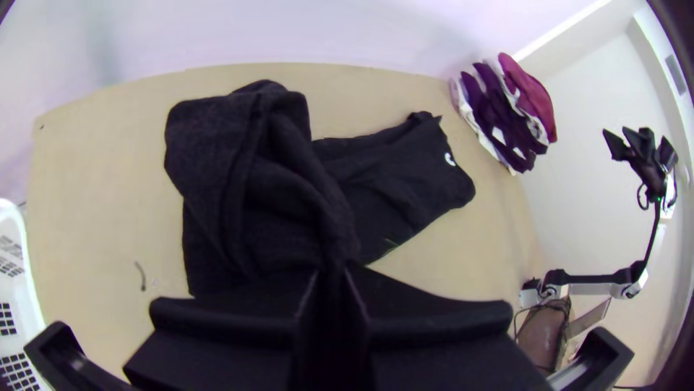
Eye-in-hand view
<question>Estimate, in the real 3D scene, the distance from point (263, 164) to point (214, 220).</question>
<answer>about 4 cm</answer>
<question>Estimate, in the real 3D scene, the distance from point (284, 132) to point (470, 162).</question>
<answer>about 57 cm</answer>
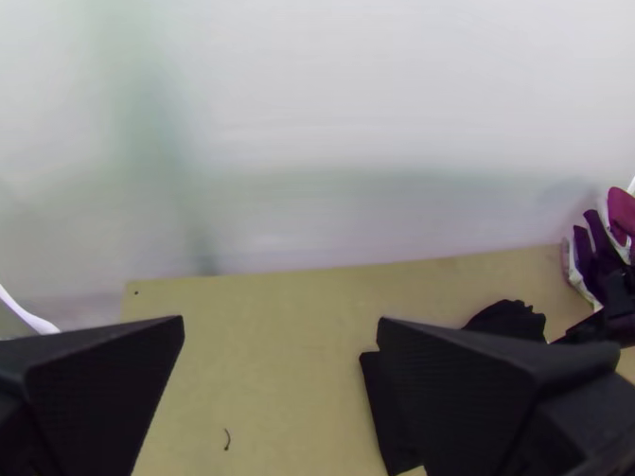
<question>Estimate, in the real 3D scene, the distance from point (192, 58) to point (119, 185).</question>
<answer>about 24 cm</answer>
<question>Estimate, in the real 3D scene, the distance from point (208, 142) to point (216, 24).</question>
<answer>about 18 cm</answer>
